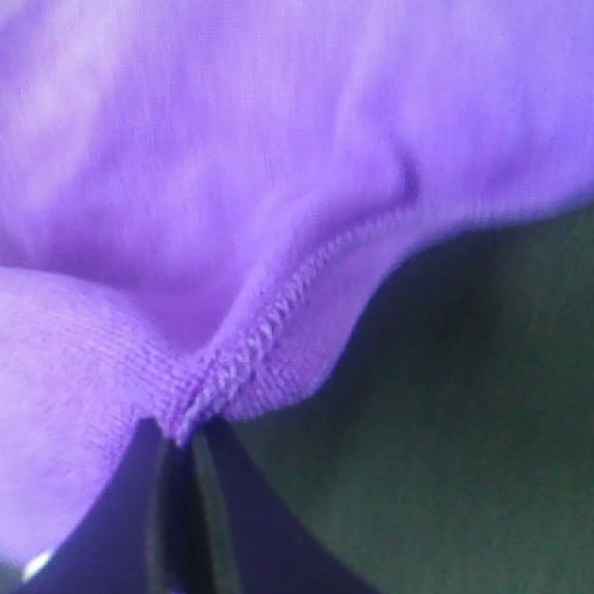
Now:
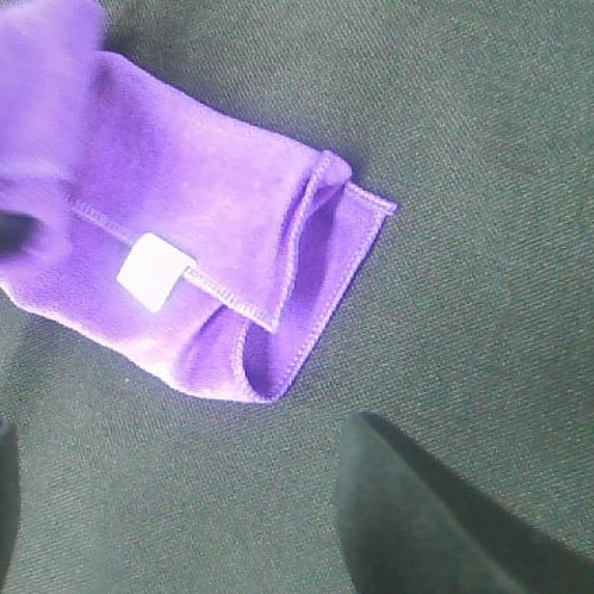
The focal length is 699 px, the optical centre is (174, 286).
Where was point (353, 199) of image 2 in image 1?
out of view
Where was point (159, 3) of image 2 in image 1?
out of view
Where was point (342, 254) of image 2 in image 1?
out of view
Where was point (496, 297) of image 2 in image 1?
out of view
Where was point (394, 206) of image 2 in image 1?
out of view
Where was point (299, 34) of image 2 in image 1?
out of view
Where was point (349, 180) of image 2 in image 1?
out of view
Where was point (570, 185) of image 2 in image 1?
out of view
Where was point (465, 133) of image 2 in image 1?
out of view
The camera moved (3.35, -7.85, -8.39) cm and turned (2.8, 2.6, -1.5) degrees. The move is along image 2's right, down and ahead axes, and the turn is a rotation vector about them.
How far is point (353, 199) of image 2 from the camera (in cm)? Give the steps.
Same point in image 1: out of view, so can't triangulate
Depth ≈ 29.4 cm
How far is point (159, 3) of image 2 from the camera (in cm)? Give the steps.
Same point in image 1: out of view, so can't triangulate
Depth ≈ 33.5 cm
